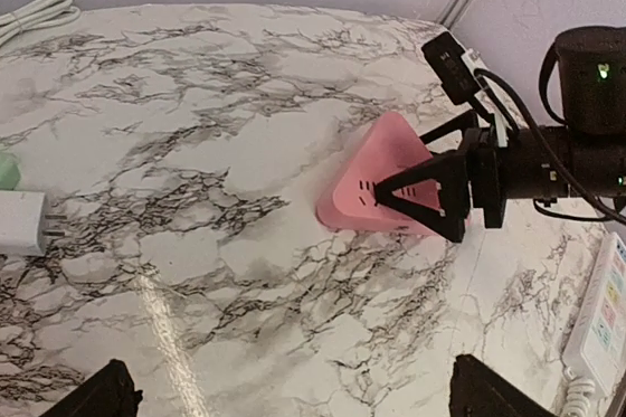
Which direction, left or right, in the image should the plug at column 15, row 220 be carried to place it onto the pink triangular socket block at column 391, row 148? Right
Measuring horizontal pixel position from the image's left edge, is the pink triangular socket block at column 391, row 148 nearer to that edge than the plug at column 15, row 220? No
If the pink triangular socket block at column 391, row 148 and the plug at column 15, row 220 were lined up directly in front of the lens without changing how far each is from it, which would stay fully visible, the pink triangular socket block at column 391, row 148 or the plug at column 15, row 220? The plug
